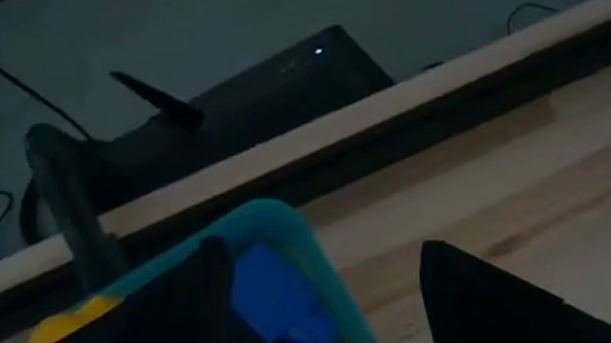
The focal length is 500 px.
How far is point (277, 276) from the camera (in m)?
0.23
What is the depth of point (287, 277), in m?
0.23
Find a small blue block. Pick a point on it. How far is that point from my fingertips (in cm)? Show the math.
Where the fingertips would meet: at (334, 267), depth: about 11.0 cm
Small blue block: at (273, 296), depth: about 22.7 cm
Ahead = object depth - fingertip depth = 22.7 - 11.0 = 11.7 cm
Right of the fingertips: about -1.7 cm
Down from the fingertips: about 3.4 cm
Total distance = sqrt(ahead^2 + right^2 + down^2) = sqrt(11.7^2 + (-1.7)^2 + 3.4^2) = 12.3 cm
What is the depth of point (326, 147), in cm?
26.0
